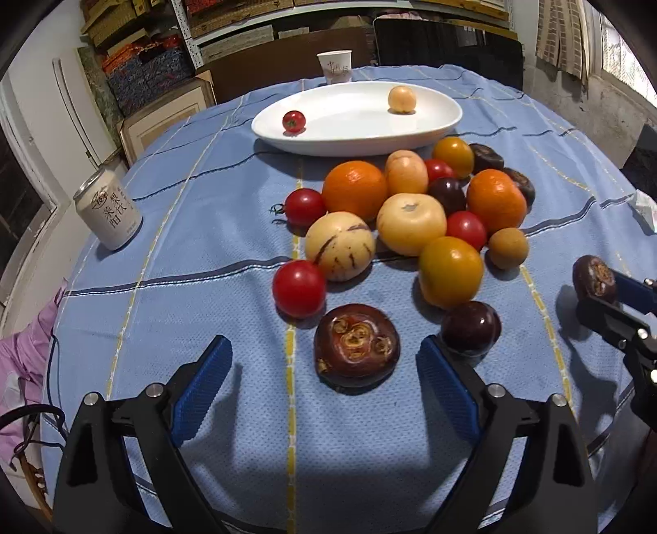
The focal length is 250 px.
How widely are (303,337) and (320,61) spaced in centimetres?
53.3

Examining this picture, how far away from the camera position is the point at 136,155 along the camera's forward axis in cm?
105.0

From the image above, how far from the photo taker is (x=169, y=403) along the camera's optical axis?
63 millimetres

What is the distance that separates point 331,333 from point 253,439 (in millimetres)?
70

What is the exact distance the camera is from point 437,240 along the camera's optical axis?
12.1 centimetres

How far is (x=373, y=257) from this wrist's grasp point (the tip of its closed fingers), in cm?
6.1

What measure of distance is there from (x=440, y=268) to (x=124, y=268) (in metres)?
0.28

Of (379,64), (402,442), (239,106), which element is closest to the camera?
(402,442)

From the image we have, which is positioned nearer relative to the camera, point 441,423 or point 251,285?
point 441,423

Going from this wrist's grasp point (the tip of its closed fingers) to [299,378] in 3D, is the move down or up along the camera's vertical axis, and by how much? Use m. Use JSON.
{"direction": "down", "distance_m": 0.020}

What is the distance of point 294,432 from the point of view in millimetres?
104

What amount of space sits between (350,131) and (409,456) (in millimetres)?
306

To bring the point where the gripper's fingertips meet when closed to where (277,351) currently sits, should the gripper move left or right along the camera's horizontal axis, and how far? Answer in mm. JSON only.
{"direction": "left", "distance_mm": 26}

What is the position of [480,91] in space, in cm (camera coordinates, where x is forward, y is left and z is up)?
(31.4, -29.0, 33.4)

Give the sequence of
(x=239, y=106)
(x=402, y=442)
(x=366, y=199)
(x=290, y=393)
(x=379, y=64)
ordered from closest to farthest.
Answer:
(x=402, y=442)
(x=290, y=393)
(x=366, y=199)
(x=239, y=106)
(x=379, y=64)

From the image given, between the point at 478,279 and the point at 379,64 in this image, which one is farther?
the point at 379,64

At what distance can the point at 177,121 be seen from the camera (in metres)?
1.00

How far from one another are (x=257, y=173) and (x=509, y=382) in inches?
10.90

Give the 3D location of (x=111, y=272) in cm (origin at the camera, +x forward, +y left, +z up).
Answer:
(20.6, 23.6, -0.2)

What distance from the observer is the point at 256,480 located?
3.52 inches

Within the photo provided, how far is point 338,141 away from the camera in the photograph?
187 millimetres

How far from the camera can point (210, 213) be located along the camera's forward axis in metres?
0.22

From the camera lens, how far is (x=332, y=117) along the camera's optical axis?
0.30 metres

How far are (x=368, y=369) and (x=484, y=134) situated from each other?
0.32 m

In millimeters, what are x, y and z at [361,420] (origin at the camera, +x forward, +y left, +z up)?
(104, -17, -70)

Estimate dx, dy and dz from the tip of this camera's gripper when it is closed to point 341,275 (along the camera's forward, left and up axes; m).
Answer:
(0.010, -0.010, 0.033)

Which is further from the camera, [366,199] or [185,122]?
[185,122]
